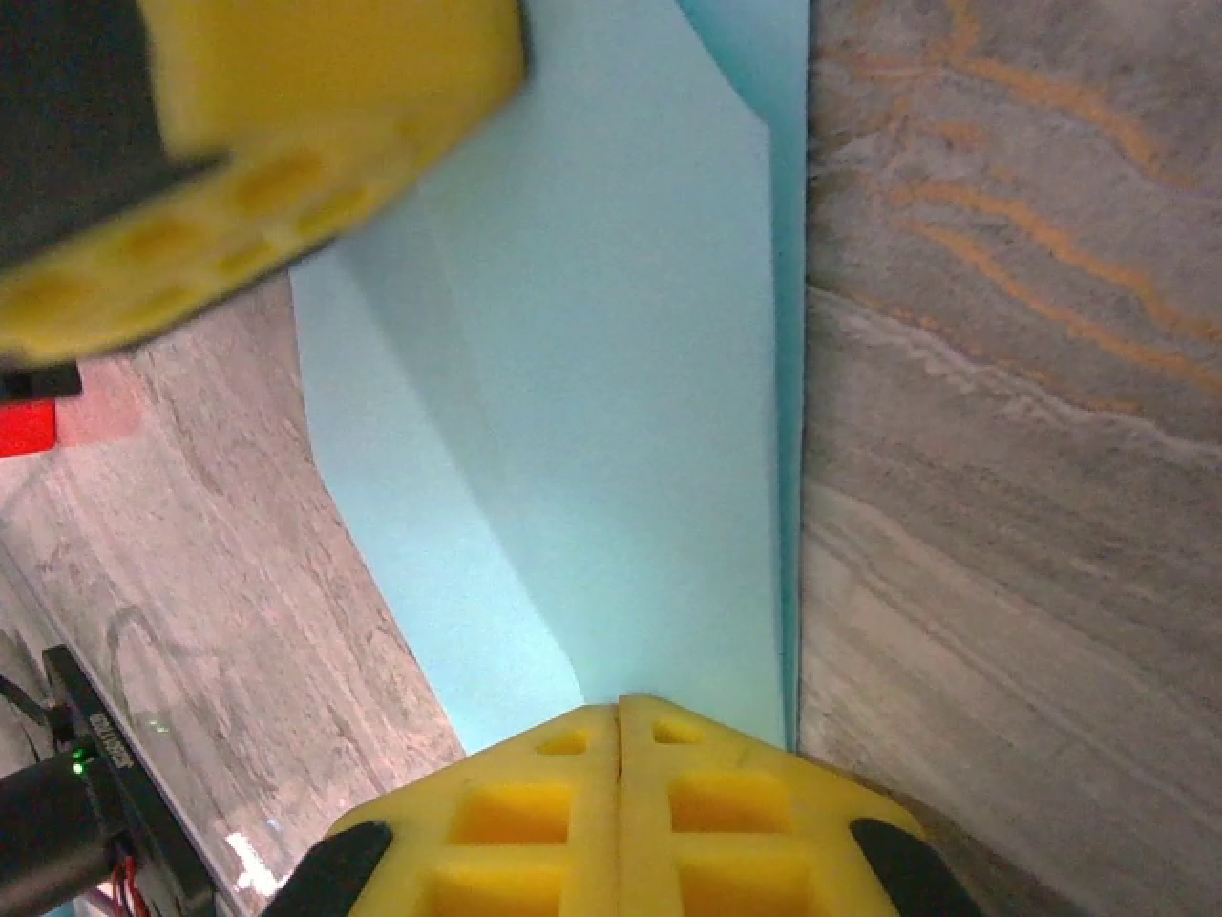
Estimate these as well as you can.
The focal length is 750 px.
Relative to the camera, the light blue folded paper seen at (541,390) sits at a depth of 9.2cm.
